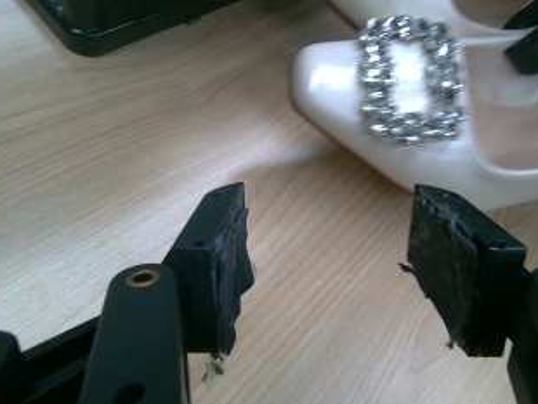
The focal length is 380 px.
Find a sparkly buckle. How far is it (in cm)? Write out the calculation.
Pixel: (412, 127)
Endpoints: (362, 82), (459, 77)
Size in pixels = √((459 - 362)² + (82 - 77)²) = 97 px
Real size ≈ 3.9 cm
Depth = focal length · real size / size in pixels = 380 · 3.9 / 97 = 15.3 cm
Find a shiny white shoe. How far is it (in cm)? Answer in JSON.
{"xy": [497, 170], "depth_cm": 16.1}
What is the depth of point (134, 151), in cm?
17.9
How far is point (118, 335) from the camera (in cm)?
5.8
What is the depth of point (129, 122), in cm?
18.4
